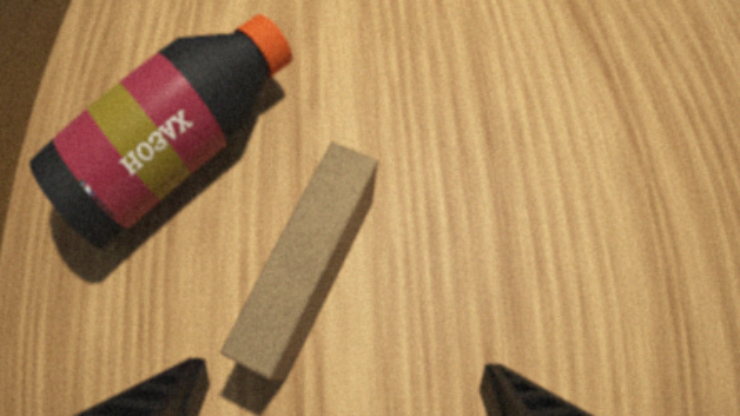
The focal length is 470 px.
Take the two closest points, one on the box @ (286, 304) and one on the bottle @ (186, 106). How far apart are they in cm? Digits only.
4.5
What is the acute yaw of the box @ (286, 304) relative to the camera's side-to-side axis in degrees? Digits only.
66
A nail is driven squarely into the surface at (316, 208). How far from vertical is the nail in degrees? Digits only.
0
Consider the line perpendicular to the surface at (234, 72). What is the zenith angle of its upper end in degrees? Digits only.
52
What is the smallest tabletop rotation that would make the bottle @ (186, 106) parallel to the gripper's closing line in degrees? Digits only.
44
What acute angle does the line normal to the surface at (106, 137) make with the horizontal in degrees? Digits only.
72
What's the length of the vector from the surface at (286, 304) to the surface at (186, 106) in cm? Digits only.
9.1
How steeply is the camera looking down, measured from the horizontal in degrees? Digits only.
68
